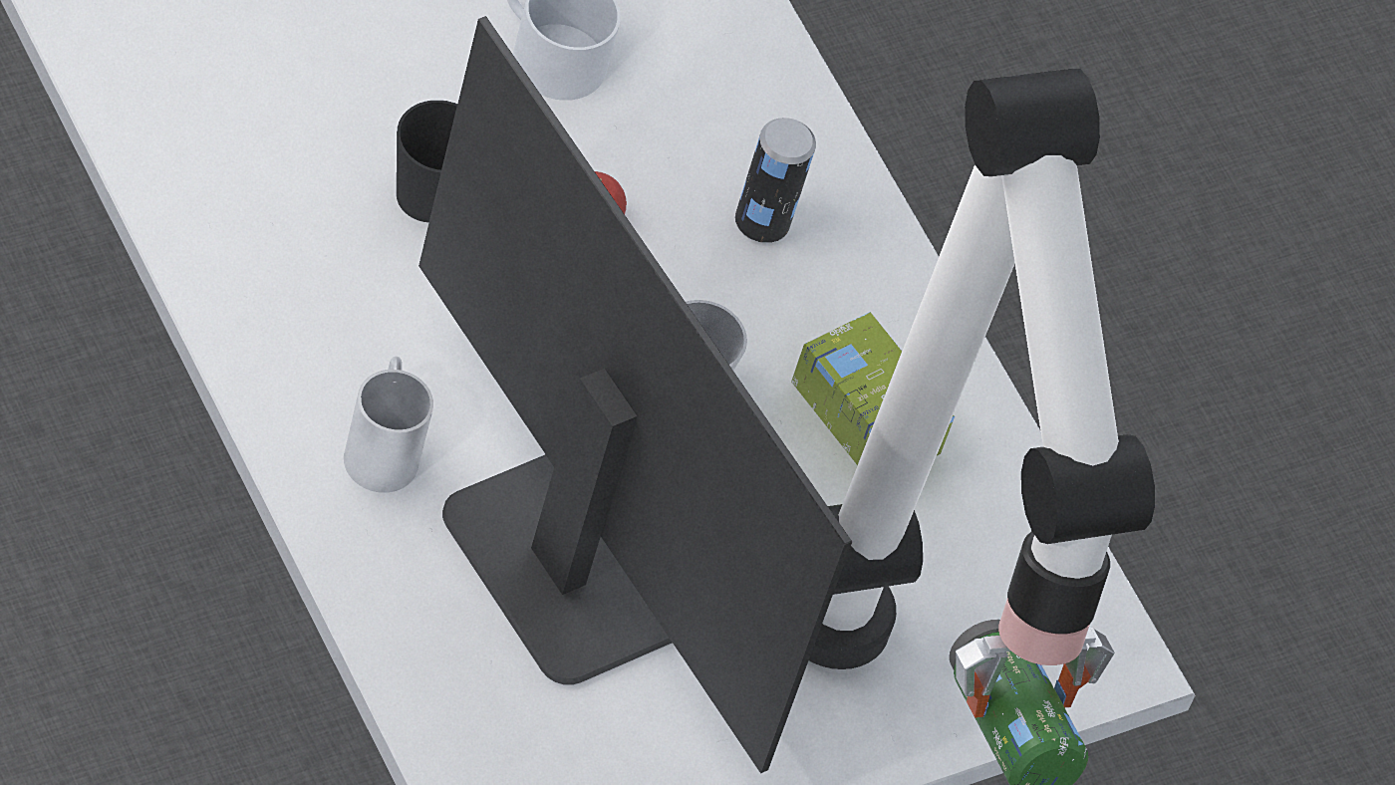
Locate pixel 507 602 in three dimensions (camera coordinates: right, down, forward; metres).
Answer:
(-0.169, 0.187, 5.238)

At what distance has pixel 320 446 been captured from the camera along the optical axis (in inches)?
208.99

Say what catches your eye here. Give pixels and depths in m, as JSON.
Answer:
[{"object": "monitor", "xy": [618, 429], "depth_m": 5.046}, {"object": "mug", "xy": [388, 429], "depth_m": 5.214}]

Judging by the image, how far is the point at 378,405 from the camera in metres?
5.291

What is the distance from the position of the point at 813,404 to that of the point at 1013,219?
2.581 ft

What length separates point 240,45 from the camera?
218.54 inches

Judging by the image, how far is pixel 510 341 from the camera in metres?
5.219

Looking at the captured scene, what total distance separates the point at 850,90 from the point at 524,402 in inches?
60.82

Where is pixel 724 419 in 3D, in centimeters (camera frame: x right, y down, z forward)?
(2.3, 2.3, 490.4)

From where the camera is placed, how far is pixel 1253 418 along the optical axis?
6.545m

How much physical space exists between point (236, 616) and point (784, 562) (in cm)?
137.7

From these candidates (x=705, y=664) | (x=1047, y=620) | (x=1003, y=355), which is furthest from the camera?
(x=1003, y=355)

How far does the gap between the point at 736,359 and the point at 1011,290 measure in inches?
50.62

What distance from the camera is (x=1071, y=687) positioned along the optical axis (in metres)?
4.863

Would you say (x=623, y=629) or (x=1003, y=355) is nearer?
(x=623, y=629)

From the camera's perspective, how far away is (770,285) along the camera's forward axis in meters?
5.502

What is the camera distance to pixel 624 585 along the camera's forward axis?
17.291ft

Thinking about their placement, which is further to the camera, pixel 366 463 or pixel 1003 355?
pixel 1003 355
